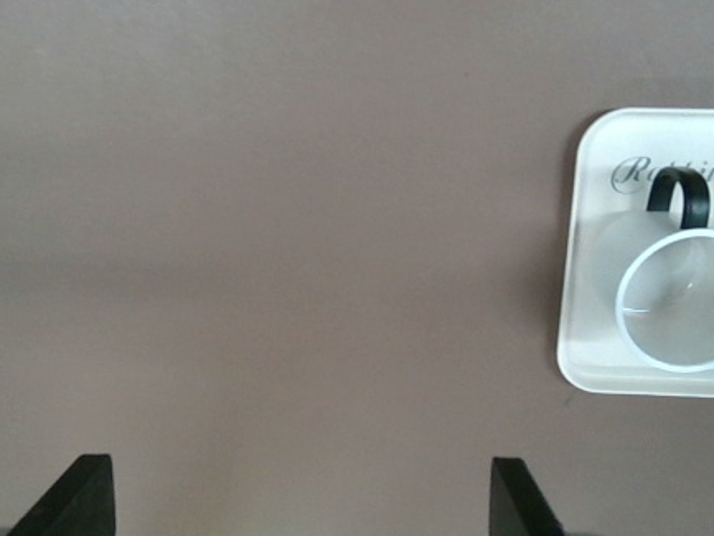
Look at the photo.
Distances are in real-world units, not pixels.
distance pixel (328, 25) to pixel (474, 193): 16.3 cm
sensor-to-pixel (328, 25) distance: 45.4 cm
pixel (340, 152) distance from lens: 48.0 cm
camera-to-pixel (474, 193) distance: 48.3 cm
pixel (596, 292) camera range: 49.3 cm
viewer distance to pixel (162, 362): 54.1 cm
